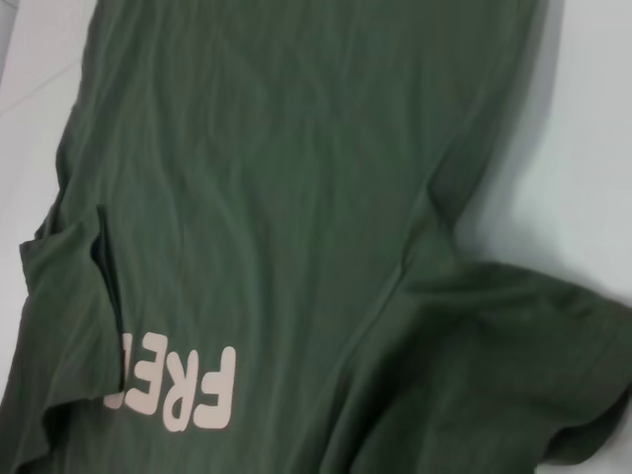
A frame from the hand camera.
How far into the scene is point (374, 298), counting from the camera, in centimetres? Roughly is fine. About 29 cm.
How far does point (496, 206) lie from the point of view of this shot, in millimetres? About 259 mm.
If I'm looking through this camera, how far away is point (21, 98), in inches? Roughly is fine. About 31 in.
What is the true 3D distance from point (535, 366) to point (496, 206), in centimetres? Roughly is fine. About 7 cm.
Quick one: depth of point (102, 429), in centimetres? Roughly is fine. About 44 cm.
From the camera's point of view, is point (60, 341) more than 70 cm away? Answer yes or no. No.
